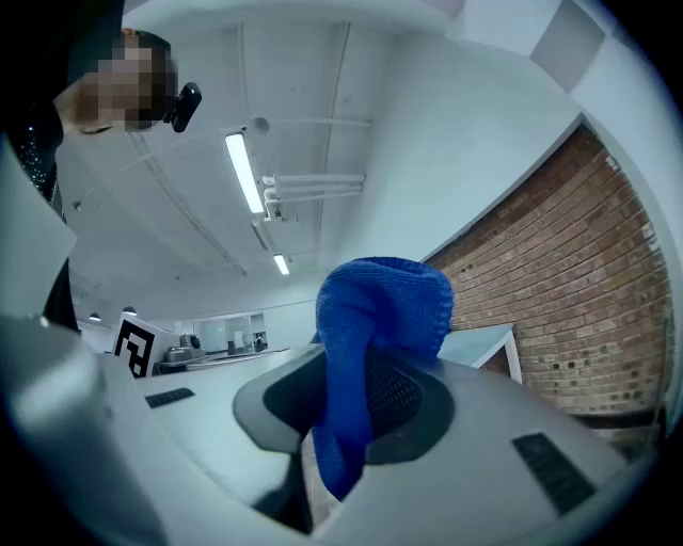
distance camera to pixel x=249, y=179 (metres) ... 1.69
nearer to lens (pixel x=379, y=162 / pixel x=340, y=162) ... pixel x=379, y=162
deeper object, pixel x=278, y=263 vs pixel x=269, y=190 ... pixel x=278, y=263
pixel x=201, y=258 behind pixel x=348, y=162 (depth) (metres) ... 1.45
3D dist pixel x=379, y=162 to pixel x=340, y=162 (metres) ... 0.69
